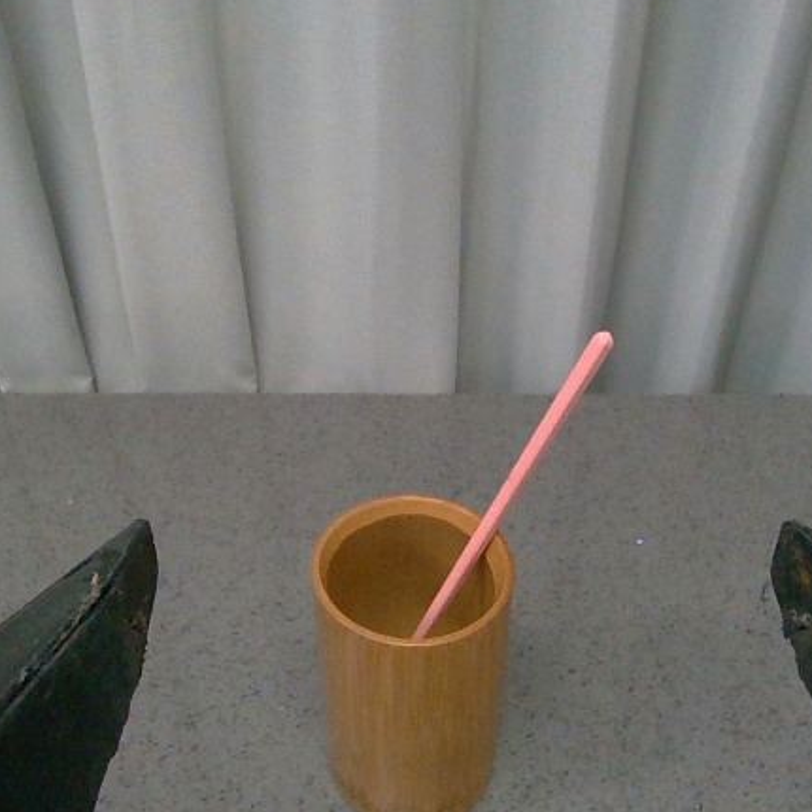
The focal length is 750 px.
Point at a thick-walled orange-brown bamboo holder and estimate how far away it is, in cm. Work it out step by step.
Pixel: (414, 703)
Endpoints: (323, 656), (505, 656)
Apparent size = 505 - 323 = 182 px
Actual size ≈ 7.1 cm
Depth = focal length * actual size / apparent size = 750 * 7.1 / 182 = 29.3 cm
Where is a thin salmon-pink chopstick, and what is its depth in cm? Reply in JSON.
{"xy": [599, 348], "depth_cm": 28.6}
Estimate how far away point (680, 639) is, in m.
0.420
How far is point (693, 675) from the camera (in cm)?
40.0
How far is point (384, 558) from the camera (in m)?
0.339
